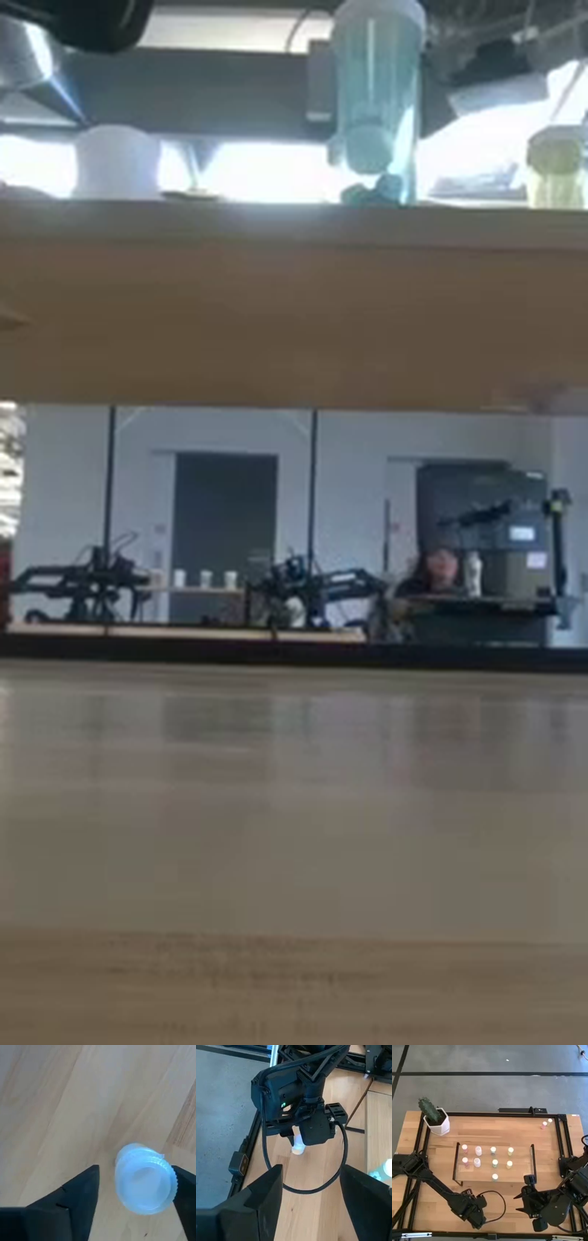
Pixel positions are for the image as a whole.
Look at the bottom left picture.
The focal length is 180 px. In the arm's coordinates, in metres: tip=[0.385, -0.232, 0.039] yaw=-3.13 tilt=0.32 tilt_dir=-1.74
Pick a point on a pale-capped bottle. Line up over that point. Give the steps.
Pale-capped bottle: at (145, 1178)
Going straight down, the gripper lands at: (134, 1175)
Error right in the image ≈ 0.004 m
Error up in the image ≈ 0.001 m
Image right, in the arm's axes = (cos(yaw), sin(yaw)) = (cos(-3.13), sin(-3.13)) = (-1.000, -0.012)
Image up, in the arm's axes = (-sin(yaw), cos(yaw)) = (0.012, -1.000)
Move = error right · image right + error up · image up = 0.004 · (-1.000, -0.012) + 0.001 · (0.012, -1.000) = (-0.004, -0.001) m
Target = tip + move = (0.385, -0.232) + (-0.004, -0.001) = (0.381, -0.233) m
Distance to move = √((-0.004)² + (-0.001)²) = 0.004 m
Lined up before the move (within 0.02 m)? 0.004 < 0.02, so yes
